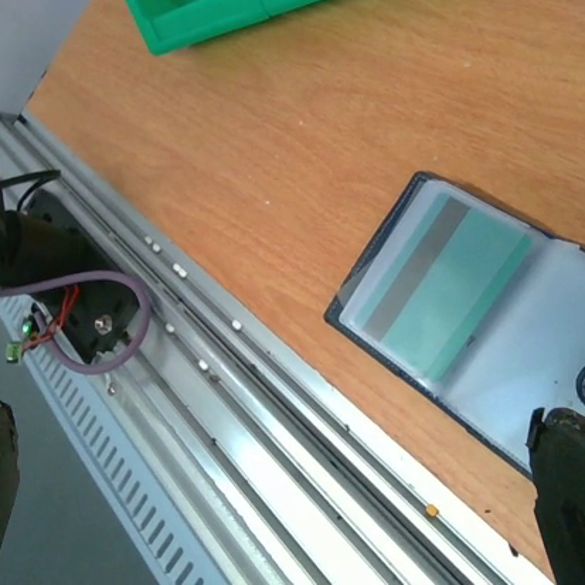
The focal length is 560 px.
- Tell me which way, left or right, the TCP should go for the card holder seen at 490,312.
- Going by the photo, right.
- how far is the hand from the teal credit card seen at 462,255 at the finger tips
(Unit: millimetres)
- 213mm from the fingertips.
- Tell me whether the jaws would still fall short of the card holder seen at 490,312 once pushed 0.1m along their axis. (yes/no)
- Yes
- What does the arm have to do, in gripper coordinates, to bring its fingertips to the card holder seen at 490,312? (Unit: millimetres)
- Using the gripper's own axes, the move from the fingertips to the card holder seen at 490,312 is 106mm to the right, 77mm down and 158mm forward.
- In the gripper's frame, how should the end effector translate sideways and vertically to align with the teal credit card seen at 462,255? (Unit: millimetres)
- Move the gripper 96mm to the right and 58mm down.
